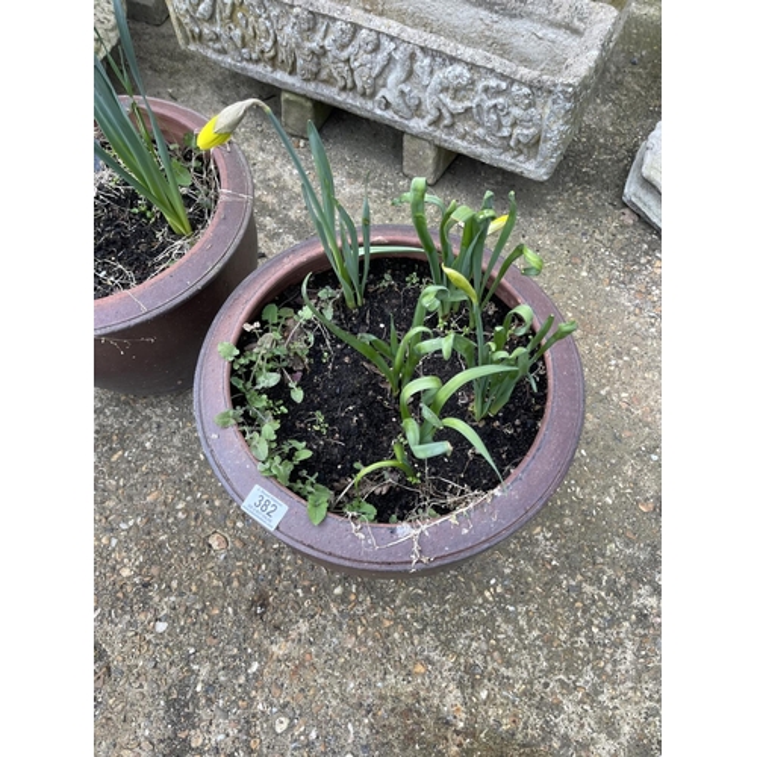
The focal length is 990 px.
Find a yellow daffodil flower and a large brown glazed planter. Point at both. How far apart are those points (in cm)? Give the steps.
Yellow daffodil flower: pixel (223, 124), depth ≈ 96.1 cm
Large brown glazed planter: pixel (385, 538), depth ≈ 103.4 cm
Offset across the image ≈ 44.4 cm
Depth offset = 103.4 - 96.1 = 7.3 cm
Straight-line distance = √(offset across the image² + depth offset²) = √(44.4² + 7.3²) = 45.0 cm
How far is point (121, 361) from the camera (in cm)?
127.4
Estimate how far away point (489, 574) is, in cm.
136.9
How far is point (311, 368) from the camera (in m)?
1.188
